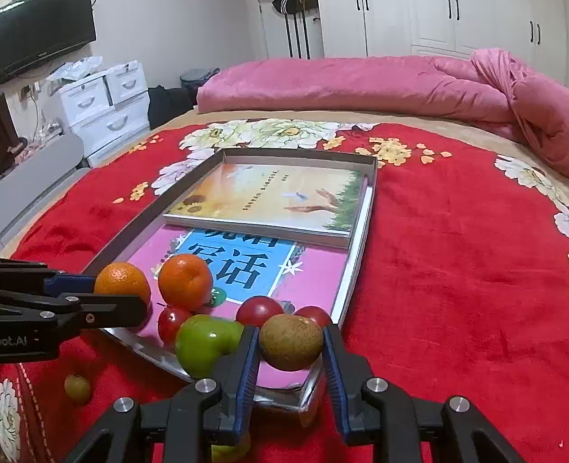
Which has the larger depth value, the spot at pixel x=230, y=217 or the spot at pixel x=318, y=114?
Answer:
the spot at pixel x=318, y=114
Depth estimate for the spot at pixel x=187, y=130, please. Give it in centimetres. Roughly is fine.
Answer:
approx. 58 centimeters
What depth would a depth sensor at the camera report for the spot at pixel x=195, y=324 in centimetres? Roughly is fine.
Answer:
approx. 14 centimeters
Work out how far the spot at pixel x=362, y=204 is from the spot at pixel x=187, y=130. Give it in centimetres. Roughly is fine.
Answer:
approx. 48 centimeters
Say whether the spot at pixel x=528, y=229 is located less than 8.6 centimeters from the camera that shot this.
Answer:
no
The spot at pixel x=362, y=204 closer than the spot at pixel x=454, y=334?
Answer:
no
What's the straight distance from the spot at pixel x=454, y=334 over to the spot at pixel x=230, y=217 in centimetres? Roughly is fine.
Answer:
approx. 22 centimeters
